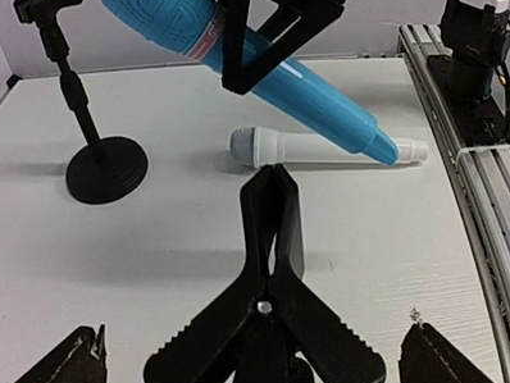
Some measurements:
To list the white microphone at (256, 147) ahead of the light blue microphone at (156, 0) when naming things across the image from one edge to the other, which edge, right or left, do you begin at? -> right
Which side edge of the frame is the light blue microphone at (156, 0) closest to: right or left? -> left
